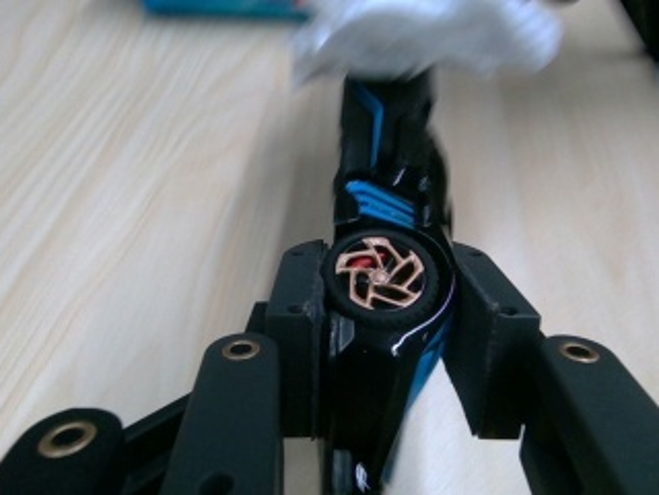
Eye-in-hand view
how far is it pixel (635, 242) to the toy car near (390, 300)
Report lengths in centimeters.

16.0 cm or so.

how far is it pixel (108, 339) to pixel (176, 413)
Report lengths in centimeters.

9.4 cm or so.

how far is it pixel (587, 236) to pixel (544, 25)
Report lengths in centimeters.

10.6 cm or so.

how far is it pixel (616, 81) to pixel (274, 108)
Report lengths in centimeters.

20.6 cm or so.

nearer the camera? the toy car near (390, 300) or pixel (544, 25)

The closer one is the toy car near (390, 300).

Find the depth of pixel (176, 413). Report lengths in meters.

Close to 0.067 m.

